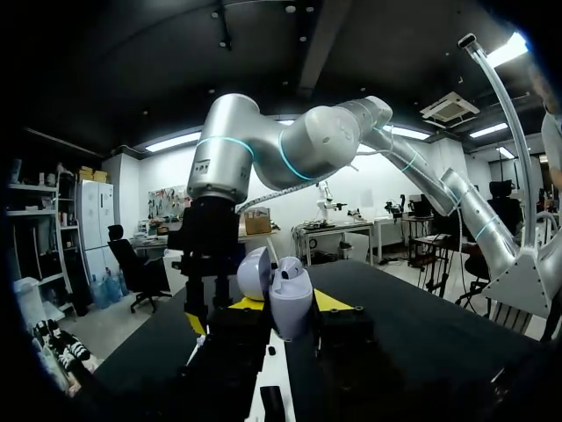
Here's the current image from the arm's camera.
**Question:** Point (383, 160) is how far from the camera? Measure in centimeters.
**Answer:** Approx. 333.9 centimeters

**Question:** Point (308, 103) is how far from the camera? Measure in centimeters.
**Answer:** Approx. 282.0 centimeters

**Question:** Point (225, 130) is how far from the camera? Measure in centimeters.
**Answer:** Approx. 23.5 centimeters

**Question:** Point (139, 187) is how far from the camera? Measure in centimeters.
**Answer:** Approx. 285.7 centimeters

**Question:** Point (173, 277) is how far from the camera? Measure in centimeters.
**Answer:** Approx. 182.6 centimeters

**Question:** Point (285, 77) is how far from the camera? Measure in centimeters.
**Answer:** Approx. 235.6 centimeters

